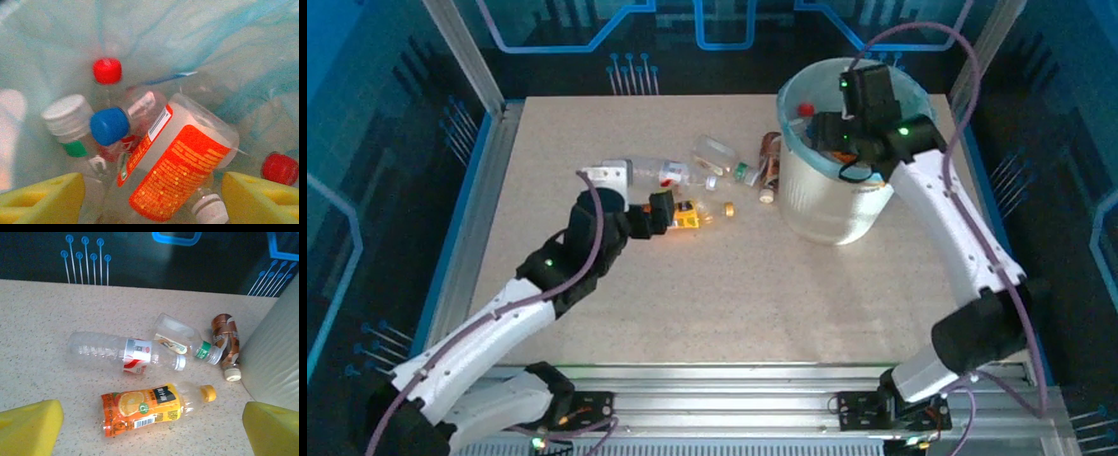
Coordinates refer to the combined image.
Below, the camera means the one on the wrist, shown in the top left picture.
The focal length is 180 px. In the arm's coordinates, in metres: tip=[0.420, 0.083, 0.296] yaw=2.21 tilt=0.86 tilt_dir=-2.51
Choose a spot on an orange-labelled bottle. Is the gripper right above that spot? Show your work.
Orange-labelled bottle: pixel (182, 172)
Where the gripper would land: (152, 184)
Error right in the picture ≈ 0.020 m
Error up in the picture ≈ 0.006 m
Picture right, in the arm's axes = (cos(yaw), sin(yaw)) = (cos(2.21), sin(2.21)) = (-0.597, 0.803)
Picture up, in the arm's axes = (-sin(yaw), cos(yaw)) = (-0.803, -0.597)
Move = error right × picture right + error up × picture up = 0.020 × (-0.597, 0.803) + 0.006 × (-0.803, -0.597) = (-0.017, 0.012) m
Target = tip + move = (0.420, 0.083) + (-0.017, 0.012) = (0.403, 0.095) m
Distance to move = √((-0.017)² + 0.012²) = 0.021 m
Lined up (within 0.02 m)? 0.021 ≥ 0.02, so no
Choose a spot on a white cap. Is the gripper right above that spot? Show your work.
White cap: pixel (67, 114)
Where the gripper would land: (152, 184)
Error right in the picture ≈ -0.069 m
Error up in the picture ≈ 0.054 m
Picture right, in the arm's axes = (cos(yaw), sin(yaw)) = (cos(2.21), sin(2.21)) = (-0.597, 0.803)
Picture up, in the arm's axes = (-sin(yaw), cos(yaw)) = (-0.803, -0.597)
Move = error right × picture right + error up × picture up = -0.069 × (-0.597, 0.803) + 0.054 × (-0.803, -0.597) = (-0.002, -0.088) m
Target = tip + move = (0.420, 0.083) + (-0.002, -0.088) = (0.418, -0.005) m
Distance to move = √((-0.002)² + (-0.088)²) = 0.088 m
Lined up (within 0.02 m)? 0.088 ≥ 0.02, so no
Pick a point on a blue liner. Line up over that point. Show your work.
Blue liner: pixel (224, 42)
Where the gripper would land: (152, 184)
Error right in the picture ≈ 0.083 m
Error up in the picture ≈ 0.152 m
Picture right, in the arm's axes = (cos(yaw), sin(yaw)) = (cos(2.21), sin(2.21)) = (-0.597, 0.803)
Picture up, in the arm's axes = (-sin(yaw), cos(yaw)) = (-0.803, -0.597)
Move = error right × picture right + error up × picture up = 0.083 × (-0.597, 0.803) + 0.152 × (-0.803, -0.597) = (-0.172, -0.024) m
Target = tip + move = (0.420, 0.083) + (-0.172, -0.024) = (0.248, 0.059) m
Distance to move = √((-0.172)² + (-0.024)²) = 0.174 m
Lined up before the move (within 0.02 m)? 0.174 ≥ 0.02, so no
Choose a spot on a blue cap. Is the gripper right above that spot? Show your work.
Blue cap: pixel (109, 126)
Where the gripper would land: (152, 184)
Error right in the picture ≈ -0.034 m
Error up in the picture ≈ 0.043 m
Picture right, in the arm's axes = (cos(yaw), sin(yaw)) = (cos(2.21), sin(2.21)) = (-0.597, 0.803)
Picture up, in the arm's axes = (-sin(yaw), cos(yaw)) = (-0.803, -0.597)
Move = error right × picture right + error up × picture up = -0.034 × (-0.597, 0.803) + 0.043 × (-0.803, -0.597) = (-0.014, -0.053) m
Target = tip + move = (0.420, 0.083) + (-0.014, -0.053) = (0.406, 0.030) m
Distance to move = √((-0.014)² + (-0.053)²) = 0.055 m
Lined up (within 0.02 m)? 0.055 ≥ 0.02, so no
